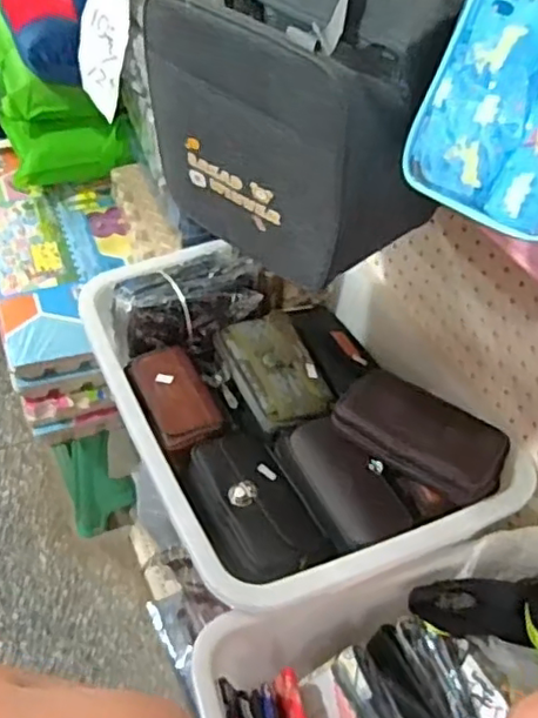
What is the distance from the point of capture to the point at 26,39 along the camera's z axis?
1.125 meters

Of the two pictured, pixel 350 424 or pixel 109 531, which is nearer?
pixel 350 424

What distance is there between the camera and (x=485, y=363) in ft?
2.820

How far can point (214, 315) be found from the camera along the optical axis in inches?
36.89

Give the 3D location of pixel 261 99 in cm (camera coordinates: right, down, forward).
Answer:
(-0.9, -20.2, 56.1)

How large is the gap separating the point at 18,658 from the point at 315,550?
847 mm

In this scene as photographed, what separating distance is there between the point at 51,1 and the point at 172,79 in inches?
28.74

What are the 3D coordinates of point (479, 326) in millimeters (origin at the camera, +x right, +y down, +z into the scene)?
(241, -36, 854)

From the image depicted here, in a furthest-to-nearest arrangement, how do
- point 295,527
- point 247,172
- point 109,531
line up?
point 109,531 > point 295,527 > point 247,172

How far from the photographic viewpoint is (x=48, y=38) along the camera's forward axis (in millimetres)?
1083

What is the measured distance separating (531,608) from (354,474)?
223 millimetres

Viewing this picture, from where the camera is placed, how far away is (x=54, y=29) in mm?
1085

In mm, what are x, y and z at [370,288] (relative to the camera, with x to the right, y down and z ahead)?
(137, -96, 1006)

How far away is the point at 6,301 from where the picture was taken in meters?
1.099

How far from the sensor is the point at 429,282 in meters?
0.919

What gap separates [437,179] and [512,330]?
1.147ft

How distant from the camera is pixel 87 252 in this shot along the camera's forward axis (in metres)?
1.188

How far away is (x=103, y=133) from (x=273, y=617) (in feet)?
2.924

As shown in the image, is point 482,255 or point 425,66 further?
point 482,255

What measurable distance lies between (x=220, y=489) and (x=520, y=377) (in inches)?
13.99

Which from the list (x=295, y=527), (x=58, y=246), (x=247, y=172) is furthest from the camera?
(x=58, y=246)

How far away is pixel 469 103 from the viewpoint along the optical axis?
48.0 centimetres
